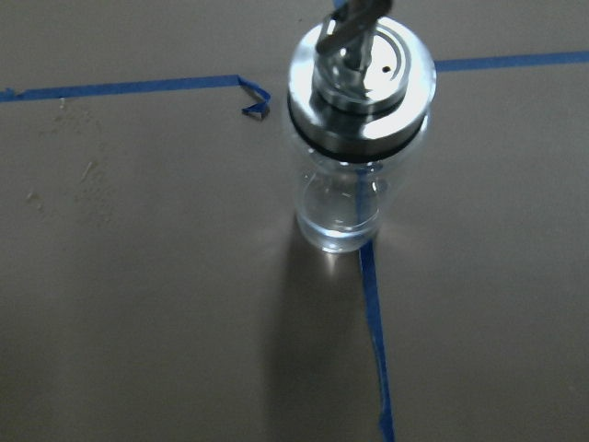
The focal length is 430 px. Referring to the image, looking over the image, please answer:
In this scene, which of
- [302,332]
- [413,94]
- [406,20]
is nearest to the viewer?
[413,94]

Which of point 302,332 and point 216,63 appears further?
point 216,63

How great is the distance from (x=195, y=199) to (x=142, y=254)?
54mm

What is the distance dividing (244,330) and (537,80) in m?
0.29

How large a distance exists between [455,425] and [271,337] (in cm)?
13.0

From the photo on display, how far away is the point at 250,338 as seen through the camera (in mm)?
287

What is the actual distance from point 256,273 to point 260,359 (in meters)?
0.06

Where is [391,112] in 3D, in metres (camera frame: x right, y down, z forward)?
(0.036, -0.040, 0.160)

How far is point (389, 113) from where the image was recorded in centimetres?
16.0

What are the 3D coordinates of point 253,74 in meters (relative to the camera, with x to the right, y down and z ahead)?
(-0.034, -0.116, 0.339)

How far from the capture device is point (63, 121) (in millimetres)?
332

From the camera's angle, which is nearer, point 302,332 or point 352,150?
point 352,150

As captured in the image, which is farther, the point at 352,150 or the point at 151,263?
the point at 151,263

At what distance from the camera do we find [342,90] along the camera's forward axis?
0.15 meters

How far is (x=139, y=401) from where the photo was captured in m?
0.28

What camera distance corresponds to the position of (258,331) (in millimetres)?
288

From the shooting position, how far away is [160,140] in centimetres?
32.6

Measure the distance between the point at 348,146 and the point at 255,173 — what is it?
16.0 centimetres

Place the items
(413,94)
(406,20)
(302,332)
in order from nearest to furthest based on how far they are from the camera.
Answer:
(413,94) → (302,332) → (406,20)

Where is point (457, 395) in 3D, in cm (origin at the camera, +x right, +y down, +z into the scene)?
(10.5, 11.4, 27.6)

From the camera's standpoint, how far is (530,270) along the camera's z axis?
295 mm

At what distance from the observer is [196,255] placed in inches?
11.92

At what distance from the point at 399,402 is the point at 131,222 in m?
0.22
